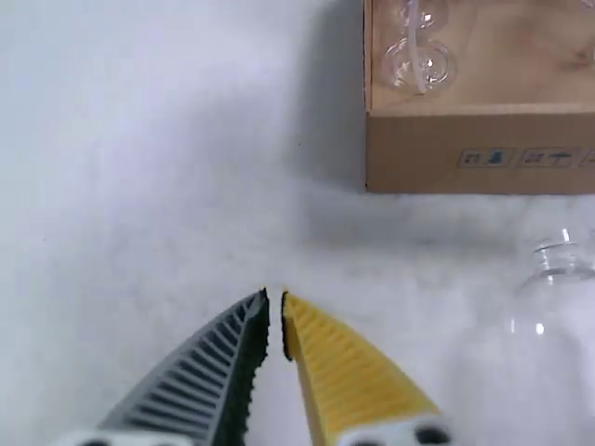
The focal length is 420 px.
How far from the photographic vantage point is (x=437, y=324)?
0.562ft

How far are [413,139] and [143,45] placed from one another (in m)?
0.203

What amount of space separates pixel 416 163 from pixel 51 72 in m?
0.243

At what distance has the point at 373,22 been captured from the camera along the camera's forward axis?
23.9 centimetres

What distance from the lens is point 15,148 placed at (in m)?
0.243

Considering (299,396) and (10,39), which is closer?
(299,396)

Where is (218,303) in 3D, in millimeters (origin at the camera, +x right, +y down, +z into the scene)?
(-35, 35, 185)

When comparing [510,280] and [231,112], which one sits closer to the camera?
[510,280]

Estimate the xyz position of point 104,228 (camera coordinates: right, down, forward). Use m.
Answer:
(-0.097, 0.002, 0.210)

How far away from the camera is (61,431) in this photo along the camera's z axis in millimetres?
166

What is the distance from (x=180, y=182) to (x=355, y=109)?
0.102m

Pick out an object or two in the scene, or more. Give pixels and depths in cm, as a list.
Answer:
- box wall (464, 150): 16.4 cm

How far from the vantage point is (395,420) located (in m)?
0.081

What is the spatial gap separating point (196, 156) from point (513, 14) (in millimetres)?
196

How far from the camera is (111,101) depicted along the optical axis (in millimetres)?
253

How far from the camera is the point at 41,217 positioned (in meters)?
0.217

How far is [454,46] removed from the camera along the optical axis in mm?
231

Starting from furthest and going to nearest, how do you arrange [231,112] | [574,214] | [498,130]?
[231,112] → [574,214] → [498,130]
